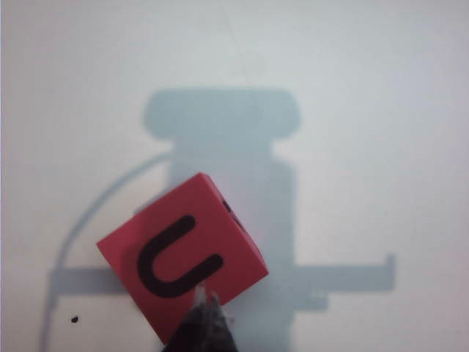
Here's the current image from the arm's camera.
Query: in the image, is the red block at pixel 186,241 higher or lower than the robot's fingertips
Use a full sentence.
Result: In the image, the red block at pixel 186,241 appears higher than the robot's fingertips.
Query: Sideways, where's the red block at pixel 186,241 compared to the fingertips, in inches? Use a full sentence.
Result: The arm's lateral step to align the jaws with the red block at pixel 186,241 is 0.5 in left.
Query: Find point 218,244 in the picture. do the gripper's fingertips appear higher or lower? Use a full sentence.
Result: The gripper's fingertips are lower in the picture.
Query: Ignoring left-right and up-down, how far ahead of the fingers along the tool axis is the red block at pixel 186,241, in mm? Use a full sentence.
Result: To be level with the red block at pixel 186,241, the gripper must still advance 39 mm.
